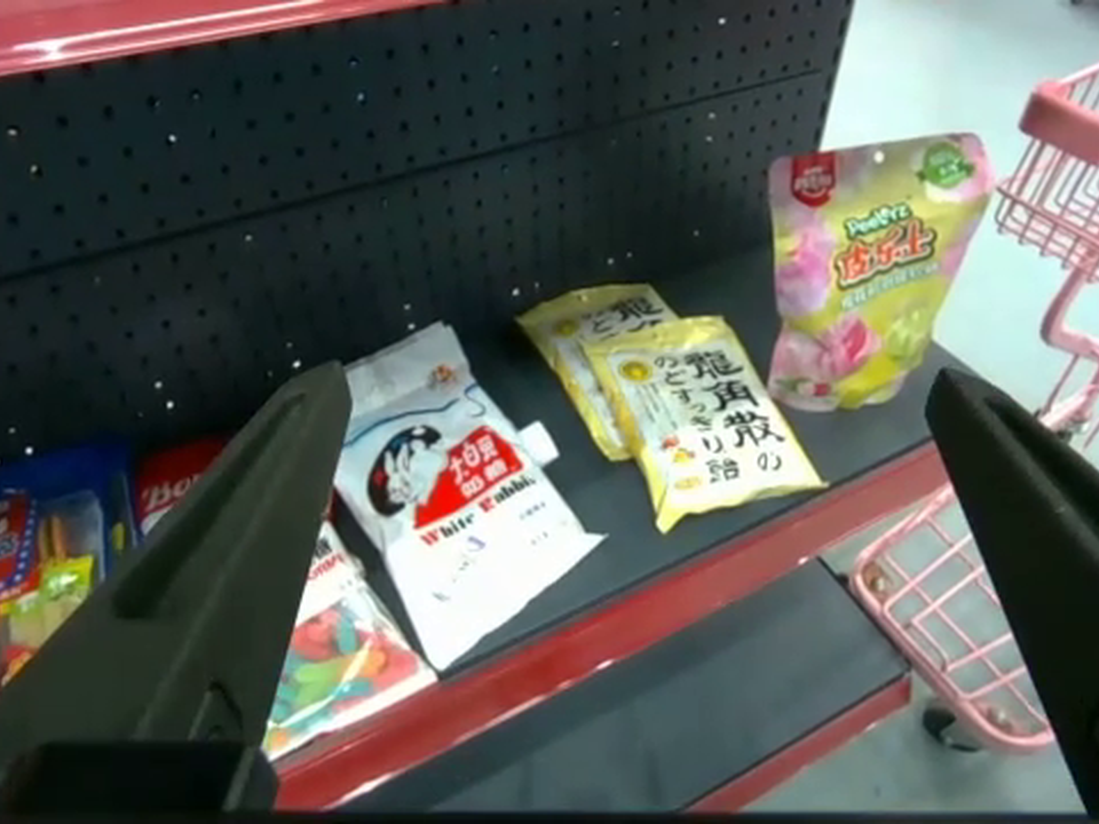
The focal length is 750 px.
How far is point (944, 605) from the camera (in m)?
1.012
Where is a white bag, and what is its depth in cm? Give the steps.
Position in the image: (459, 506)
Opposite edges: (370, 536), (517, 430)
Size in the image = √((517 - 370)² + (536 - 430)²) = 181 px
True size ≈ 12.2 cm
Depth = focal length × true size / size in the image = 750 × 12.2 / 181 = 50.6 cm
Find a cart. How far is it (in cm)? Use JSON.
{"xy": [937, 614], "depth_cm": 99.9}
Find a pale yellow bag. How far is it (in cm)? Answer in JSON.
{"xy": [697, 415], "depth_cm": 56.8}
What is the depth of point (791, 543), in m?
0.555
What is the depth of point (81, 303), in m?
0.486
